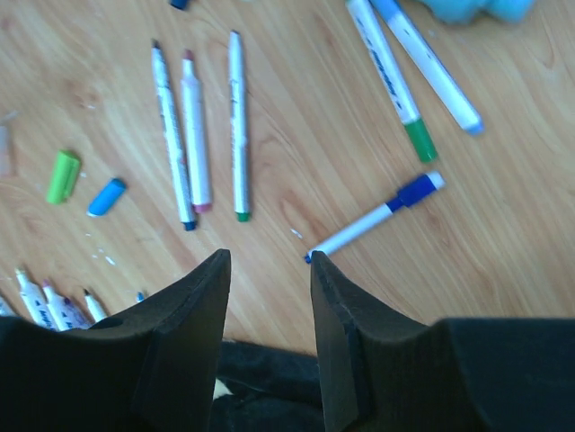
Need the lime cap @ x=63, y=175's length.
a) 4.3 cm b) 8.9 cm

a

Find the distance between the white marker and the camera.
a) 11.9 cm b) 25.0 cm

b

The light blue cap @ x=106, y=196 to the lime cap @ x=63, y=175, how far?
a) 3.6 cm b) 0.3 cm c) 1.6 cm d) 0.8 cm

a

